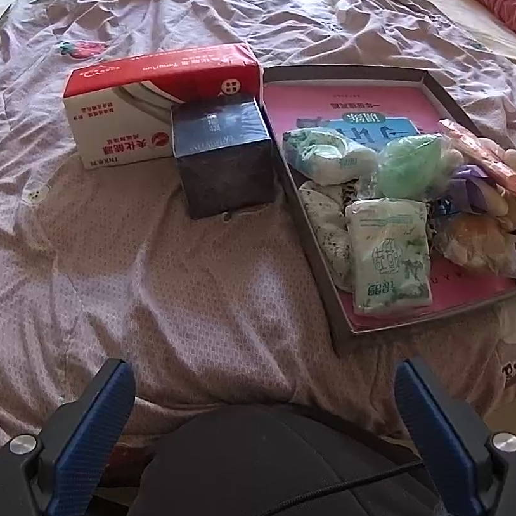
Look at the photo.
Prompt: Were the photo reflected across its horizontal midline, where would the red-white box at (118, 105) end up, right or left?
Response: left

Prompt: To tow the red-white box at (118, 105) toward the nearer side edge of the picture, do you pull it left?
Response: yes

